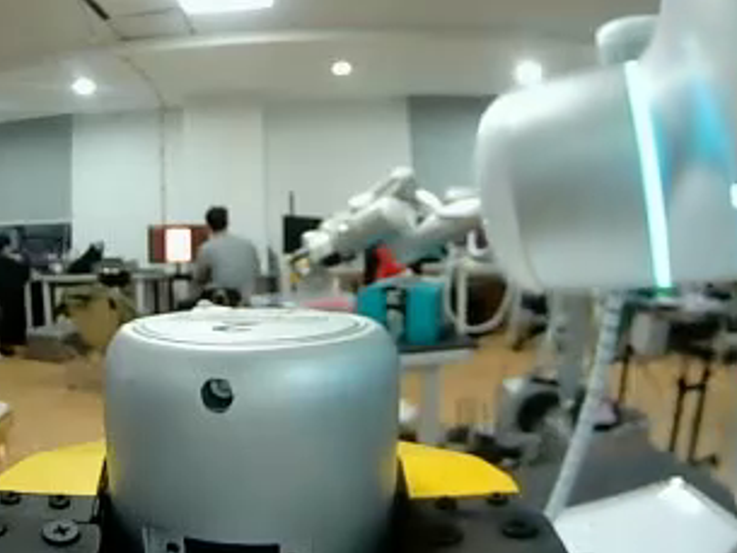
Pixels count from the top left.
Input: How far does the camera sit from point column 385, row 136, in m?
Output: Approx. 4.75m.
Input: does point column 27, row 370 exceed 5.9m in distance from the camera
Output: No.
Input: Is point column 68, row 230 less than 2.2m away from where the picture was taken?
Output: No.
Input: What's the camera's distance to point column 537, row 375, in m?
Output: Approx. 2.28m.
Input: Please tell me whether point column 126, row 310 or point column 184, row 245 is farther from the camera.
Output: Point column 184, row 245.
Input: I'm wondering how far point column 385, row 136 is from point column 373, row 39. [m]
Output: Approx. 1.19m.
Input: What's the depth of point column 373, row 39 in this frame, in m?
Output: Approx. 3.67m.
